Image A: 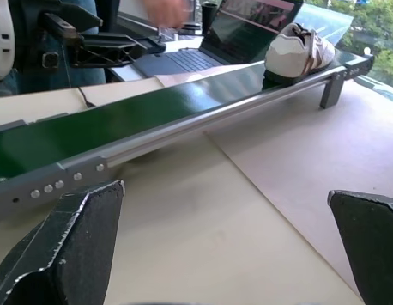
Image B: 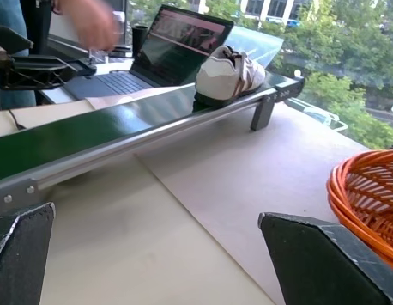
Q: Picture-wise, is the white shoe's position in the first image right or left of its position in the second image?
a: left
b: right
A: b: right
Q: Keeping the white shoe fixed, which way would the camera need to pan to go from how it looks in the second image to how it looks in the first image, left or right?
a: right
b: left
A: b: left
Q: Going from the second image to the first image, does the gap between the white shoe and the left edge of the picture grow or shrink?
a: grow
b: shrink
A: a: grow
